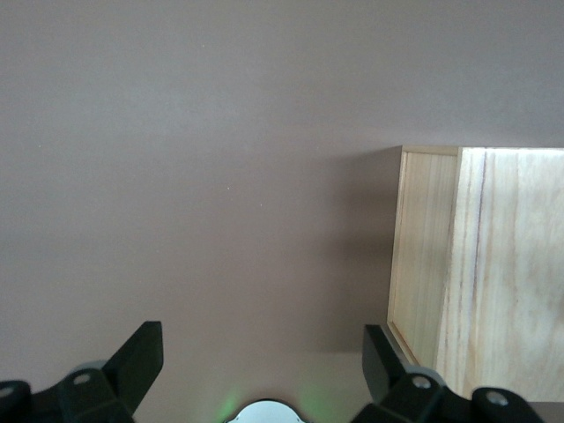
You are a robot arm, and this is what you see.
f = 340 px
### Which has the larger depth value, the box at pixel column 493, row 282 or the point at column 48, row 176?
point at column 48, row 176

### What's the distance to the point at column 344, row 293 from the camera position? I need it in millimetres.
662

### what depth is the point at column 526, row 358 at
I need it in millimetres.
455

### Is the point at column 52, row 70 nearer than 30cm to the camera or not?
No

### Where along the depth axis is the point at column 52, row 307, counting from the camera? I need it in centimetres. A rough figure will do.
67

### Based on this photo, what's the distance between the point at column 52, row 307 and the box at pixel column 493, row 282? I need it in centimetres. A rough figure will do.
77

